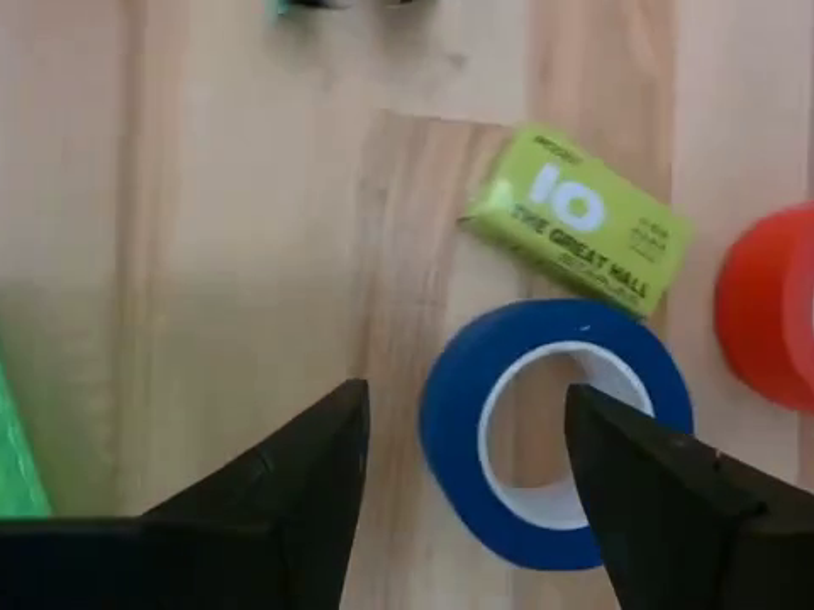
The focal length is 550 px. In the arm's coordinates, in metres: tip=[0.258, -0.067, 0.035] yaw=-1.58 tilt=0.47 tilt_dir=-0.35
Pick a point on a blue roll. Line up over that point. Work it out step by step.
Blue roll: at (524, 519)
Spot straight below the gripper: (458, 403)
Error right in the picture ~ 0.014 m
Error up in the picture ~ -0.025 m
Picture right, in the arm's axes = (cos(yaw), sin(yaw)) = (cos(-1.58), sin(-1.58)) = (-0.009, -1.000)
Picture up, in the arm's axes = (-sin(yaw), cos(yaw)) = (1.000, -0.009)
Move = error right * picture right + error up * picture up = 0.014 * (-0.009, -1.000) + (-0.025) * (1.000, -0.009) = (-0.025, -0.014) m
New position = tip + move = (0.258, -0.067) + (-0.025, -0.014) = (0.233, -0.081) m
Distance to move = sqrt((-0.025)**2 + (-0.014)**2) = 0.029 m
Lined up already (within 0.02 m)? 0.029 >= 0.02, so no
